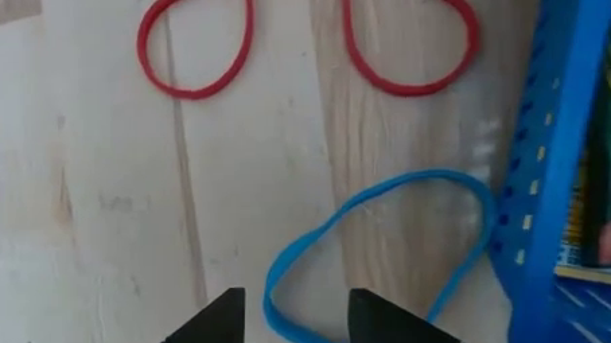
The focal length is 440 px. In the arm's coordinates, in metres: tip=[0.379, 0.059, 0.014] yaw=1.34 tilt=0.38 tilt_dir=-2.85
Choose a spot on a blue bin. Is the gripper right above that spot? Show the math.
Blue bin: at (598, 334)
Spot straight below the gripper: (306, 289)
Offset right in the picture: about 0.058 m
Offset up in the picture: about 0.000 m
Picture right, in the arm's axes = (cos(yaw), sin(yaw)) = (cos(1.34), sin(1.34)) = (0.229, 0.973)
Picture up, in the arm's axes = (-sin(yaw), cos(yaw)) = (-0.973, 0.229)
Move = offset right * picture right + offset up * picture up = 0.058 * (0.229, 0.973) + 0.000 * (-0.973, 0.229) = (0.013, 0.056) m
Target = tip + move = (0.379, 0.059) + (0.013, 0.056) = (0.392, 0.115) m
Distance to move = sqrt(0.013^2 + 0.056^2) = 0.057 m
Lined up (within 0.02 m)? 0.057 >= 0.02, so no
